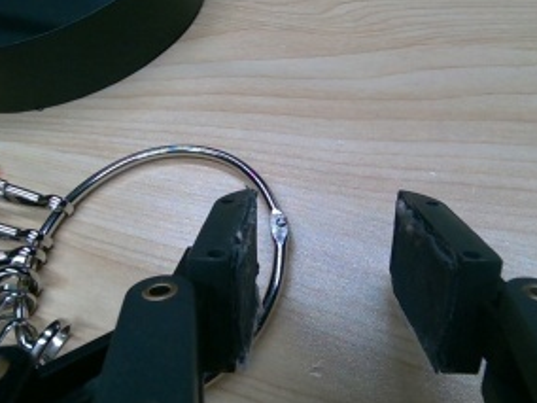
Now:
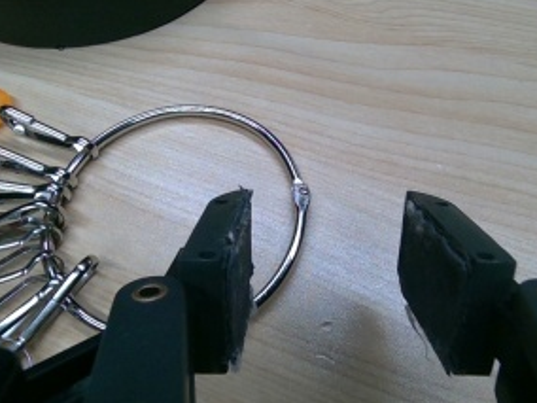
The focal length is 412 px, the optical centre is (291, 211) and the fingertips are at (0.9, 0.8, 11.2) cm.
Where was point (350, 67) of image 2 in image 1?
[328, 82]
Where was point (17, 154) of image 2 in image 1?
out of view
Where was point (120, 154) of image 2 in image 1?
[95, 206]
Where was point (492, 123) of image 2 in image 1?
[490, 118]
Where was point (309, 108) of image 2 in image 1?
[286, 132]
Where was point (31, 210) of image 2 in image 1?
[3, 278]
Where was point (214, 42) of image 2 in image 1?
[188, 79]
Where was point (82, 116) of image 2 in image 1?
[59, 173]
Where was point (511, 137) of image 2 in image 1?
[513, 130]
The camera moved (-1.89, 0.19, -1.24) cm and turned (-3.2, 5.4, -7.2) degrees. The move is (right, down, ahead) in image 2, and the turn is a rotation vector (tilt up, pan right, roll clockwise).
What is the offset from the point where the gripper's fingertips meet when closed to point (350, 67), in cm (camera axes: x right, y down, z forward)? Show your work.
Same point in image 1: (328, 82)
Lens distortion: small
Corrected for the turn = (328, 82) rotated by (3.2, -5.4, 7.2) degrees = (307, 60)
Shift in x = 307 - 350 = -43 px
Pixels from centre = 307 - 291 = 16 px
Depth = (focal length * move right - pixels from centre * move ahead) / shift = (412 * (-1.89) - 16 * (-1.24)) / (-43) = (-778.68 - (-19.84)) / (-43) = -758.84 / (-43) = 17.6 cm
Right of the camera = (x - centre x) * depth / focal length = (350 - 291) * 17.6 / 412 = 2.5 cm
Down from the camera = (y - centre y) * depth / focal length = (67 - 211) * 17.6 / 412 = -6.2 cm
Offset = (right, down, depth) - fingertips = (2.5, -6.2, 17.6) - (0.9, 0.8, 11.2) = (1.6, -7.0, 6.4) cm
Would the fingertips close on that exact spot? no
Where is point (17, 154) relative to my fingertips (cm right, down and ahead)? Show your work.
Same point in image 1: out of view, so can't triangulate
Depth ≈ 14.0 cm
Right of the camera = (x - centre x) * depth / focal length = (17 - 291) * 14.0 / 412 = -9.3 cm
Down from the camera = (y - centre y) * depth / focal length = (154 - 211) * 14.0 / 412 = -1.9 cm
Offset = (right, down, depth) - fingertips = (-9.3, -1.9, 14.0) - (0.9, 0.8, 11.2) = (-10.2, -2.7, 2.8) cm
Would the fingertips close on that exact spot? no
